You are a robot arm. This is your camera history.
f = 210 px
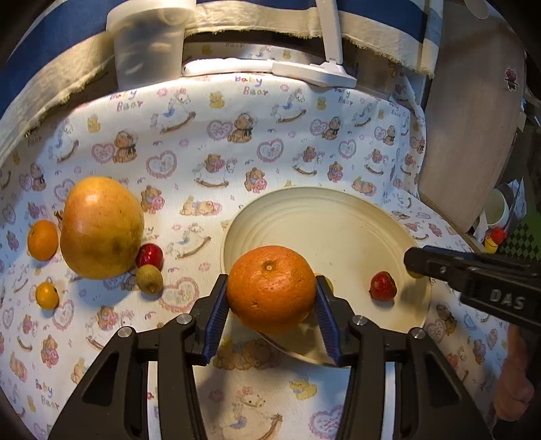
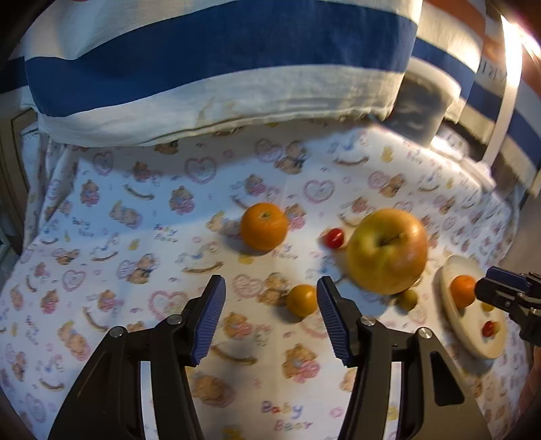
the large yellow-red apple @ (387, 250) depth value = 6.2 in
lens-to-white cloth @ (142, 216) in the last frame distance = 8.6 in
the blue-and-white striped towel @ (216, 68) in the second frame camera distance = 4.4 in
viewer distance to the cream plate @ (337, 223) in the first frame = 8.9 in
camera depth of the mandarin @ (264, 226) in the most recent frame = 8.0 in
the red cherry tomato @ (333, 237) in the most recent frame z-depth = 9.3 in
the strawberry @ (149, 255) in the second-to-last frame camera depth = 6.2 in
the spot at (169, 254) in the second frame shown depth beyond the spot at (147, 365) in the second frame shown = 3.2 in
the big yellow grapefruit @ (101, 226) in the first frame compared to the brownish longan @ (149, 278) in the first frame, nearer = The big yellow grapefruit
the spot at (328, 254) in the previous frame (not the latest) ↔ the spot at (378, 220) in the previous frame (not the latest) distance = 3.2 in
